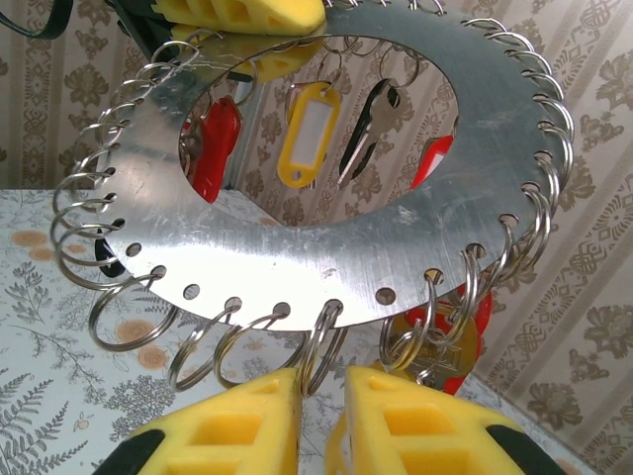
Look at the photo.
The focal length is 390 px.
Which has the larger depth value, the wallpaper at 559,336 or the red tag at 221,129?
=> the wallpaper
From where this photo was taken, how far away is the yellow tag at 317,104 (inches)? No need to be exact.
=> 7 inches
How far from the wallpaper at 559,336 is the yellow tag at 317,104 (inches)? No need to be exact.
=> 20 inches
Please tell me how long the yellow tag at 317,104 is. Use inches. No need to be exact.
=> 2 inches
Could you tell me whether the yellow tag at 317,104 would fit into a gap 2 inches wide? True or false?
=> true
